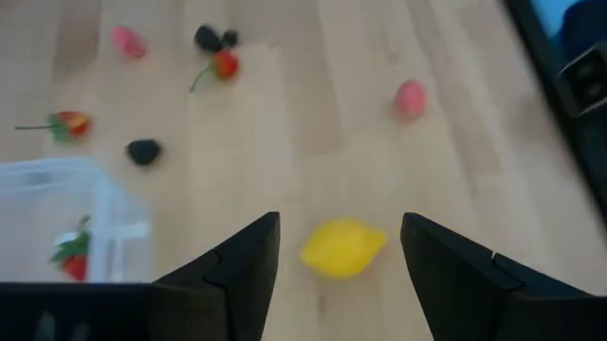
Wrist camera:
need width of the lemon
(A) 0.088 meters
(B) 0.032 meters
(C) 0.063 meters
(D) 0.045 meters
(D) 0.045 meters
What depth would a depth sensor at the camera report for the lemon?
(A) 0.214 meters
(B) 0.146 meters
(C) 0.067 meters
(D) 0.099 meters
(A) 0.214 meters
